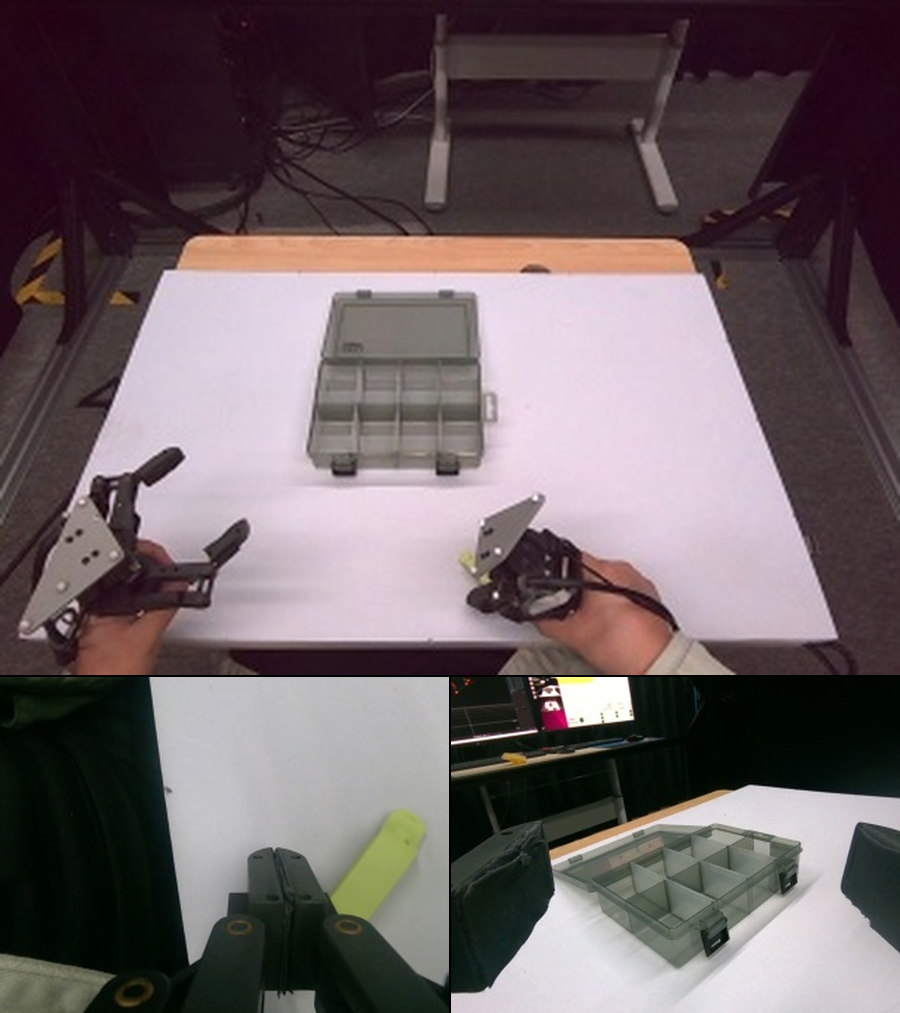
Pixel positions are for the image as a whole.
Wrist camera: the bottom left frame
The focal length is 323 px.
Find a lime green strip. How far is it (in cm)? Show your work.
Pixel: (380, 867)
Endpoints: (362, 852), (399, 879)
Size in the image = √((399 - 362)² + (879 - 852)²) = 46 px
Actual size ≈ 1.4 cm
Depth = focal length × actual size / size in the image = 323 × 1.4 / 46 = 9.8 cm
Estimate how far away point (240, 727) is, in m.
0.129
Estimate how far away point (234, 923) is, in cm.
7.1
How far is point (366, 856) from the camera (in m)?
0.108
